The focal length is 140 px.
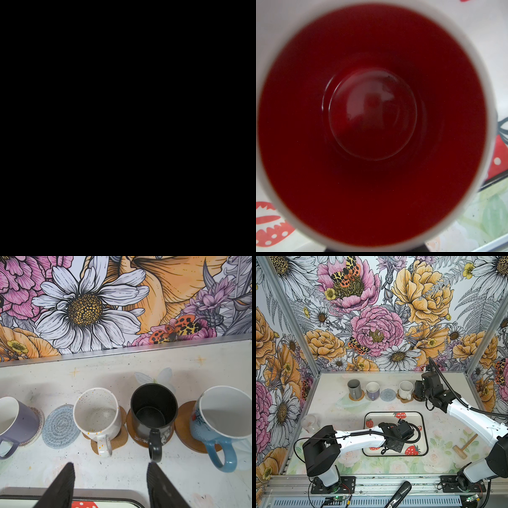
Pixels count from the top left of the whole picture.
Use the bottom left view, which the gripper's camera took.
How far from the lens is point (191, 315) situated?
43.0cm

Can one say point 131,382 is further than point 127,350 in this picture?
No

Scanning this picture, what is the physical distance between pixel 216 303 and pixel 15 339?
612 mm

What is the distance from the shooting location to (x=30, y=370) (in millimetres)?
460

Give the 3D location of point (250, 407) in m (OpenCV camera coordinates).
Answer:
(0.191, 0.038, 0.241)

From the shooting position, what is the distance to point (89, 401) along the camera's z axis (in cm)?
30.8

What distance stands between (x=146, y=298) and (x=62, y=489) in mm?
408

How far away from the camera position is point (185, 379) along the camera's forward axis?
40.4 centimetres

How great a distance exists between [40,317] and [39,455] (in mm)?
352

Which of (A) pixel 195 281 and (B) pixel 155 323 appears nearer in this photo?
(A) pixel 195 281

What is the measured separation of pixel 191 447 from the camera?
0.308m

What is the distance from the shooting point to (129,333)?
1.512 feet

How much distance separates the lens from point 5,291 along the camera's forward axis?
0.330 meters

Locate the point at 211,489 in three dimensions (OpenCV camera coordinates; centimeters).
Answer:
(15.9, 19.0, 27.7)

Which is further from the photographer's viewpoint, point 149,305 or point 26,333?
point 26,333

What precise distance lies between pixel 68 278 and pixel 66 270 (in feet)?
0.045

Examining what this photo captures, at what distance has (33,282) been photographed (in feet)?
1.052
